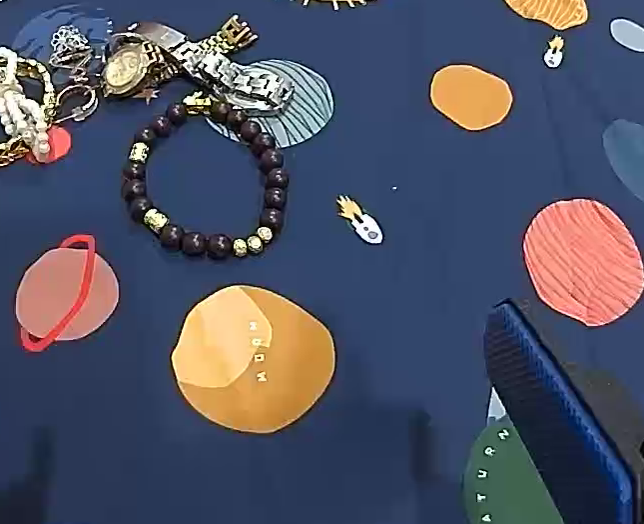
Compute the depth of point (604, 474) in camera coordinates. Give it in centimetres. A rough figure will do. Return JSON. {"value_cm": 8}
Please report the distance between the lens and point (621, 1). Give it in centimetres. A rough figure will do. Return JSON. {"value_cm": 28}
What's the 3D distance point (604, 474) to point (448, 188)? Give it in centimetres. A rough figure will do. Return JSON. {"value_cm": 15}
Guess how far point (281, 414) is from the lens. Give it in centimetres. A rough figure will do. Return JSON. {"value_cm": 17}
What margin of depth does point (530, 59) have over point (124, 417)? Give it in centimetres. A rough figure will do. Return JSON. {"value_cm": 8}
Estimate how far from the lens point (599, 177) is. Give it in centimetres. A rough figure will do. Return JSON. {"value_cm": 22}
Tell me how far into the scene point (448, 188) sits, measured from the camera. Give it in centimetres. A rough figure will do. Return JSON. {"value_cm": 21}
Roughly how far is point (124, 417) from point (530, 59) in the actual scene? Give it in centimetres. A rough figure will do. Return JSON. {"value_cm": 21}
